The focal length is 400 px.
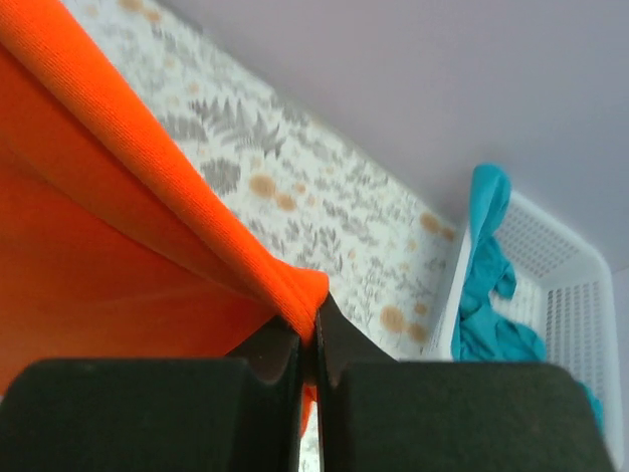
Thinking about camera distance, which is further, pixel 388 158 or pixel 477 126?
pixel 388 158

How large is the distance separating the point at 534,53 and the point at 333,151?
309 mm

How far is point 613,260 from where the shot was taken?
631mm

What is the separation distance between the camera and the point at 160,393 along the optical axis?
0.032 metres

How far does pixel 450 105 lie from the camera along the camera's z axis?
58.5 cm

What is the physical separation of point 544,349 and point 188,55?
72.1 centimetres

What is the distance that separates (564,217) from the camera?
2.031ft

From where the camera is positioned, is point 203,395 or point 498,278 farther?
point 498,278

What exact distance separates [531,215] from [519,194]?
0.124ft

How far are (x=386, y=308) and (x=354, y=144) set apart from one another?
0.299m

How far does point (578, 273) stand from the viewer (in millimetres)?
642

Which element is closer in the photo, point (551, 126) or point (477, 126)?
point (551, 126)

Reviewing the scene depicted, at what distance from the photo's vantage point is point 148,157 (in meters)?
0.088

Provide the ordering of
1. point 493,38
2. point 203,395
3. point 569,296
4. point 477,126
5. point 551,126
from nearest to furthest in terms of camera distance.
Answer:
point 203,395 < point 493,38 < point 551,126 < point 477,126 < point 569,296

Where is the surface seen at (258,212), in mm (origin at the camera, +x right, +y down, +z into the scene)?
(-77, -32, 544)

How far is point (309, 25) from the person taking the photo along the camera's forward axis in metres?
0.602

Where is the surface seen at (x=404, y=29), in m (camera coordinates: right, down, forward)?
(0.124, -0.286, 0.545)

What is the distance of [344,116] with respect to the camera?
2.227ft

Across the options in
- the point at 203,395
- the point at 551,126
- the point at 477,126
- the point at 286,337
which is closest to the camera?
the point at 203,395

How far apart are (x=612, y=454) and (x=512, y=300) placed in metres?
0.244

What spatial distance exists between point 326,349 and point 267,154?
542mm

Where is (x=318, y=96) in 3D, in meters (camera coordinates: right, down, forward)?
(0.006, -0.238, 0.676)

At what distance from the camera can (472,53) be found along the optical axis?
0.526 metres
